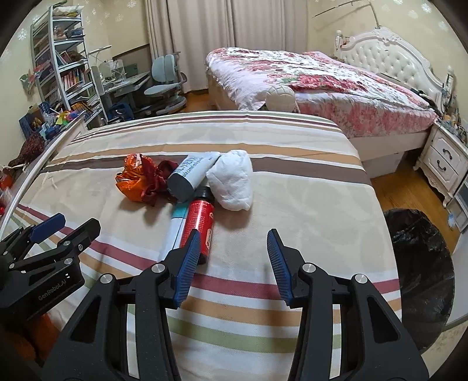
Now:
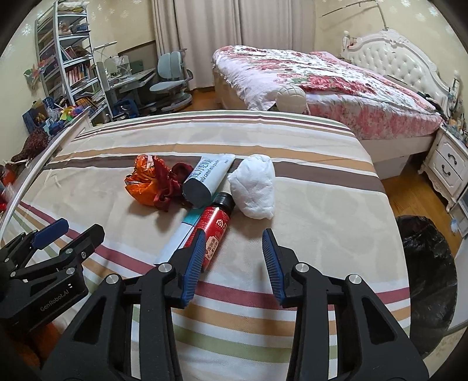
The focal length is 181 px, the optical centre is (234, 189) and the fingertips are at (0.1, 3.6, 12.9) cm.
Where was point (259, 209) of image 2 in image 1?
[234, 200]
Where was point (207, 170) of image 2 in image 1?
[190, 166]
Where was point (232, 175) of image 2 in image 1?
[210, 170]
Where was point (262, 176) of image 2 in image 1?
[237, 169]
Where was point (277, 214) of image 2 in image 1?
[256, 206]
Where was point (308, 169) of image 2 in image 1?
[292, 164]
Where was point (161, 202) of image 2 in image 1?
[147, 197]
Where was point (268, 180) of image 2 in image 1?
[243, 173]
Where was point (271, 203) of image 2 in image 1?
[247, 195]
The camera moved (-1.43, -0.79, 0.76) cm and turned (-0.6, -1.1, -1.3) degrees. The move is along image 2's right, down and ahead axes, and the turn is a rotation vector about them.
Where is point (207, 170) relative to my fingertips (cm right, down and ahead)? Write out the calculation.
Same point in image 1: (190, 166)
Lens distortion: small
Without the rotation = (190, 166) rotated by (0.6, 1.1, 1.3) degrees = (194, 163)
Disparity in x = 194 − 207 = -13 px
Pixels from centre = 194 − 234 = -40 px
Depth = (focal length × move right − pixels from centre × move ahead) / disparity = (181 × (-1.43) − (-40) × 0.76) / (-13) = (-258.83 − (-30.4)) / (-13) = -228.43 / (-13) = 17.6 cm
Right of the camera = (x − centre x) × depth / focal length = (207 − 234) × 17.6 / 181 = -2.6 cm
Down from the camera = (y − centre y) × depth / focal length = (170 − 189) × 17.6 / 181 = -1.8 cm
From the fingertips = (right, down, depth) − fingertips = (-2.6, -1.8, 17.6) − (0.1, 3.6, 12.9) = (-2.7, -5.4, 4.7) cm
Between the fingers? no
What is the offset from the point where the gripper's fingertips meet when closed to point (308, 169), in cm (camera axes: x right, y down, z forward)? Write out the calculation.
Same point in image 1: (292, 164)
Lens distortion: too large to triangulate
Estimated depth ≈ 20.5 cm
Right of the camera ≈ 8.9 cm
Down from the camera ≈ -2.4 cm
From the fingertips = (right, down, depth) − fingertips = (8.9, -2.4, 20.5) − (0.1, 3.6, 12.9) = (8.8, -6.0, 7.6) cm
Between the fingers? no
